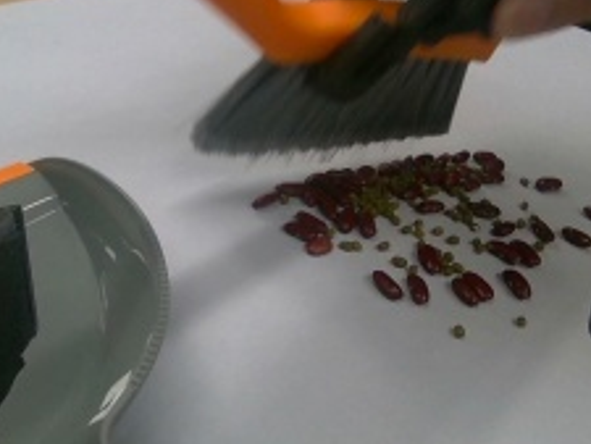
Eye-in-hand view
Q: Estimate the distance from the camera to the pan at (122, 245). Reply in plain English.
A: About 212 mm from the camera.
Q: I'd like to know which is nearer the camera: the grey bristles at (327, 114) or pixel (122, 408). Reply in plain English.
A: Pixel (122, 408) is nearer the lens.
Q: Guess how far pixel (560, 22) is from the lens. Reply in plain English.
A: About 192 mm from the camera.
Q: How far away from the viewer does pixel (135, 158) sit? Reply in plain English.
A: Its depth is about 282 mm.
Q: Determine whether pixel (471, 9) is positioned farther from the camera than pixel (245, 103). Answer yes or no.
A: no
